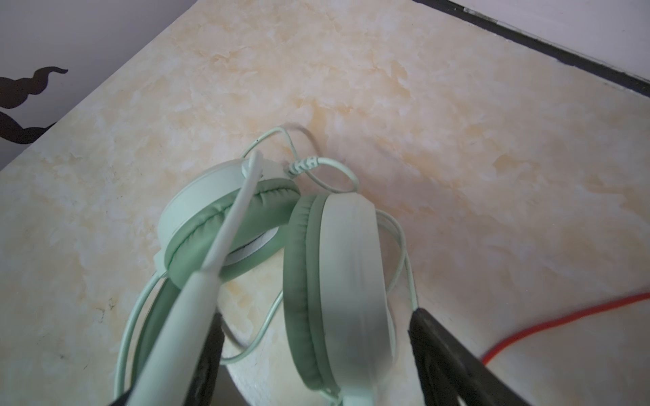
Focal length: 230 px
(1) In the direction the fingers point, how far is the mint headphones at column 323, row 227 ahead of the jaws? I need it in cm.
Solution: Roughly 3.1 centimetres.
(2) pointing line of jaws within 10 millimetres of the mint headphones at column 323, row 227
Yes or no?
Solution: no
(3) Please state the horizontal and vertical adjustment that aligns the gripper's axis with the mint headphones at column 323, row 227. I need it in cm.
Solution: Right by 0.5 centimetres, up by 2.3 centimetres.
